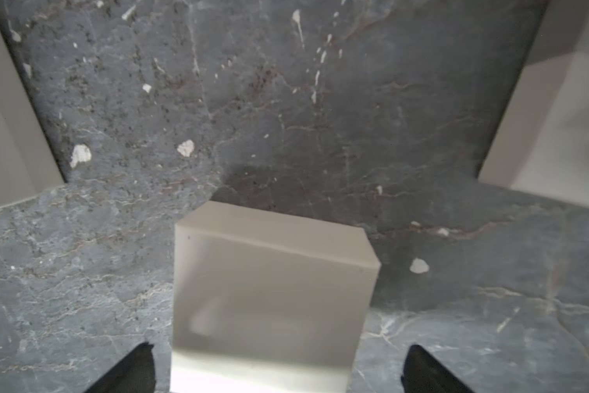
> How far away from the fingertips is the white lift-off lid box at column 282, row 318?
about 19 millimeters
